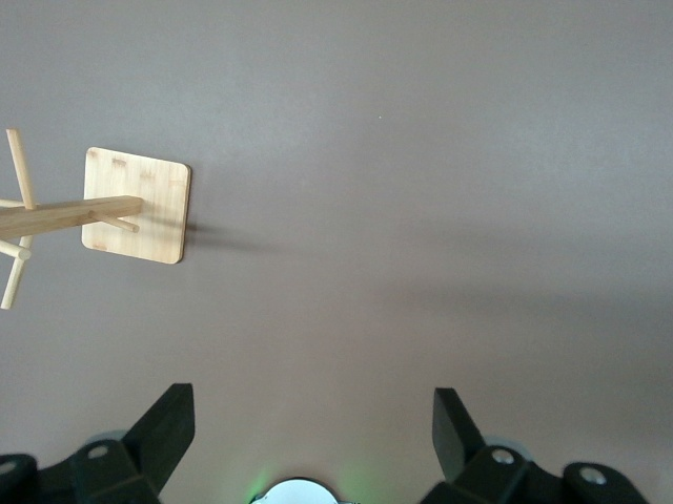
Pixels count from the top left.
<question>Distance from the surface at <517, 218> to the surface at <421, 215>? Answer in centimetres.</question>
<answer>The distance is about 14.8 cm.</answer>
<question>Distance from the surface at <456, 219> to the surface at <118, 295>? Answer in centimetres.</question>
<answer>The distance is about 56.2 cm.</answer>
<question>Distance from the surface at <516, 254> to the surface at <243, 131>? Answer in centimetres.</question>
<answer>The distance is about 46.1 cm.</answer>
<question>Work out how far the surface at <456, 219> is from the camera's viewpoint. Answer in centimetres.</question>
<answer>Around 62.7 cm.</answer>
<question>From this vantage point, how far off is the surface at <243, 131>? Answer in centimetres.</question>
<answer>It's about 61.2 cm away.</answer>
<question>So is the surface at <421, 215> further from the camera than 40 cm, would you say? Write 1 for yes and 0 for no.</question>
<answer>1</answer>
